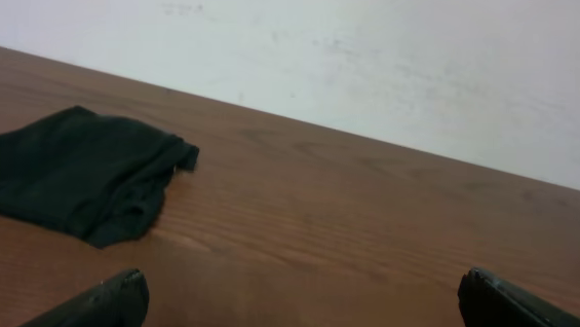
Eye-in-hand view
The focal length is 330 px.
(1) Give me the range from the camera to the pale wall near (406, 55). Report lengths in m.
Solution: 0.561 m from the camera.
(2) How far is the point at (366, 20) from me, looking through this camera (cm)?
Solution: 53.4 cm, roughly.
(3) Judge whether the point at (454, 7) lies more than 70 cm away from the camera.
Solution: no
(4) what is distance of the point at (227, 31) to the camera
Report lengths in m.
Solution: The point at (227, 31) sits about 0.549 m away.
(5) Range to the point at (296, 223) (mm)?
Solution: Roughly 376 mm.
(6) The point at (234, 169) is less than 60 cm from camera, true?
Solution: yes
